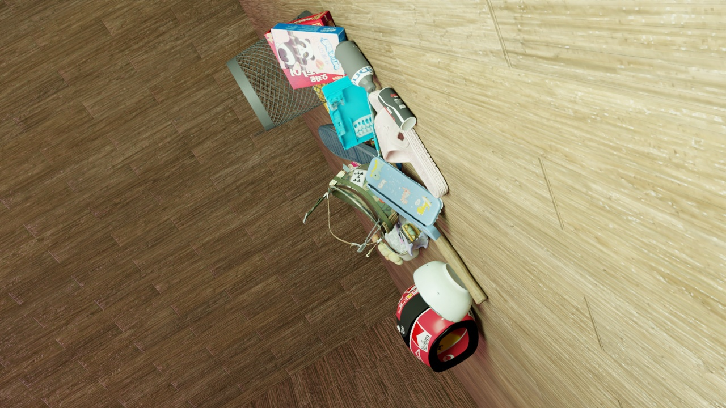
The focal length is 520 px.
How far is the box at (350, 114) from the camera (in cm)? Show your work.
Edges: (324, 86), (378, 153)
Physical size ≈ 18.4 cm
Apparent size = sqrt((378 - 324)^2 + (153 - 86)^2) = 86 px
Distance from the camera = focal length * physical size / apparent size = 520 * 18.4 / 86 = 111.3 cm
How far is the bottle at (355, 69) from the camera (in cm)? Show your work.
Edges: (340, 42), (373, 91)
Physical size ≈ 10.9 cm
Apparent size = sqrt((373 - 340)^2 + (91 - 42)^2) = 59 px
Distance from the camera = focal length * physical size / apparent size = 520 * 10.9 / 59 = 96.1 cm
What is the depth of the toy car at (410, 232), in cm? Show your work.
Edges: (402, 224), (417, 240)
Physical size ≈ 5.1 cm
Apparent size = sqrt((417 - 402)^2 + (240 - 224)^2) = 22 px
Distance from the camera = focal length * physical size / apparent size = 520 * 5.1 / 22 = 120.5 cm
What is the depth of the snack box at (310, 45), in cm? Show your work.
Edges: (273, 52), (345, 34)
Physical size ≈ 15.7 cm
Apparent size = sqrt((345 - 273)^2 + (52 - 34)^2) = 74 px
Distance from the camera = focal length * physical size / apparent size = 520 * 15.7 / 74 = 110.3 cm
